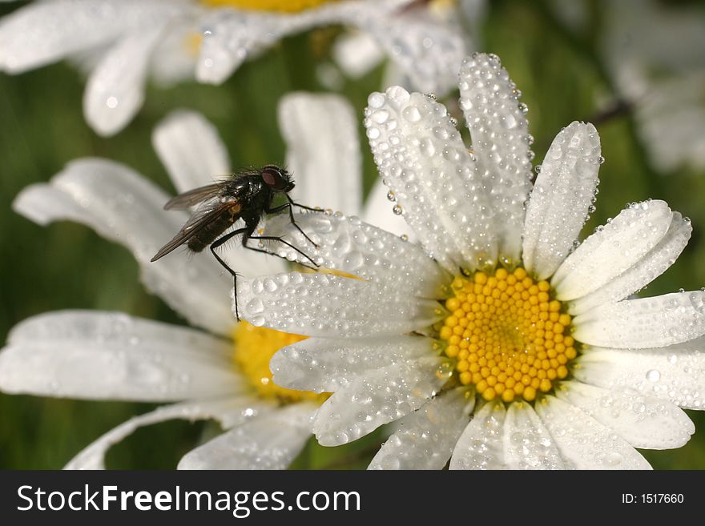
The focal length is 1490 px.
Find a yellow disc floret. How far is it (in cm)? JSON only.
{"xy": [507, 335], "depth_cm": 12.1}
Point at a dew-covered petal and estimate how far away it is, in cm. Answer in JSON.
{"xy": [138, 233], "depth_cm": 13.6}
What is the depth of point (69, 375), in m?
0.129
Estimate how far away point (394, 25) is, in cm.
14.7
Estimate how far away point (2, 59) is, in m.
0.155
